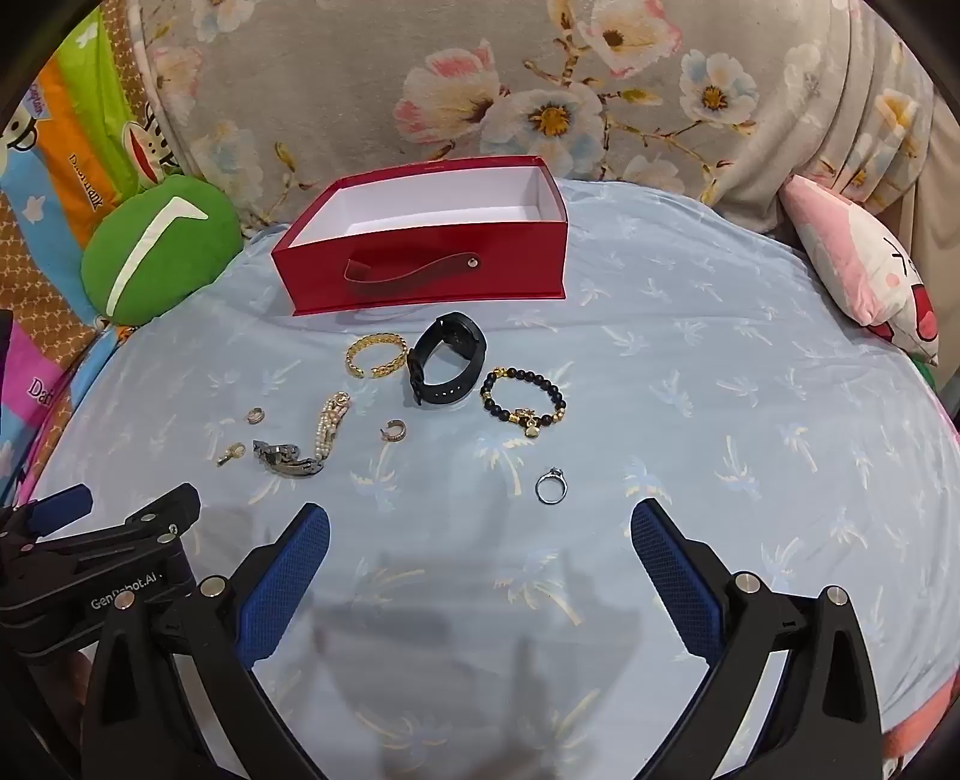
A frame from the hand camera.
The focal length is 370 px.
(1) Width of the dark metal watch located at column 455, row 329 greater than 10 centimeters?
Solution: No
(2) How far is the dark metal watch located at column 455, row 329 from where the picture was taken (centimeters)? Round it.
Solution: 31 centimeters
